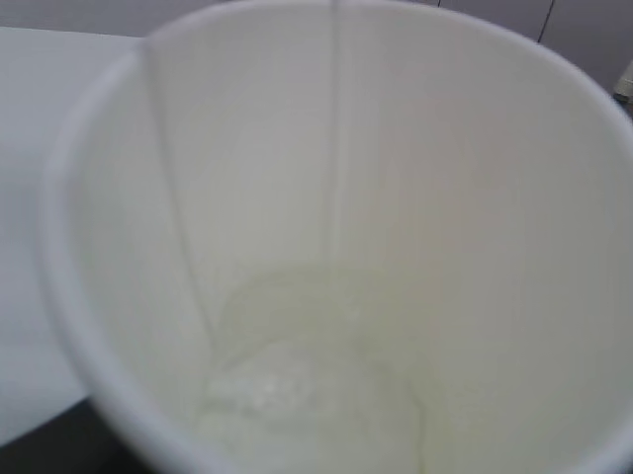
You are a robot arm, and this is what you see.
depth from camera for the point at (28, 118)
Report lengths in cm. Answer in a sentence. Relative to the camera, the point at (28, 118) sits at a depth of 35.0 cm.
Which is at a greater distance from the camera, the point at (102, 42) or the point at (46, 406)? Answer in a sentence. Ranking the point at (102, 42) and the point at (46, 406) by depth, the farther comes out as the point at (102, 42).
So which is further, the point at (20, 194) or the point at (24, 20)? Answer in a sentence. Measured from the camera, the farther of the point at (20, 194) and the point at (24, 20) is the point at (24, 20).
How far is the point at (16, 425) to the point at (41, 85), in cm? Reply in plain English. Straight-line distance, the point at (16, 425) to the point at (41, 85): 28.5 cm.
How far off is the point at (16, 425) from whoever took this picture, in cm? Answer in a sentence. Seen from the camera, the point at (16, 425) lies at a depth of 19.4 cm.
The point at (20, 194) is how far from the point at (24, 20), in cm? Answer in a sentence. The direct distance between the point at (24, 20) and the point at (20, 194) works out to 30.5 cm.
The point at (41, 85) is how far from the camera, in cm? Answer in a sentence. From the viewpoint of this photo, the point at (41, 85) is 38.5 cm away.
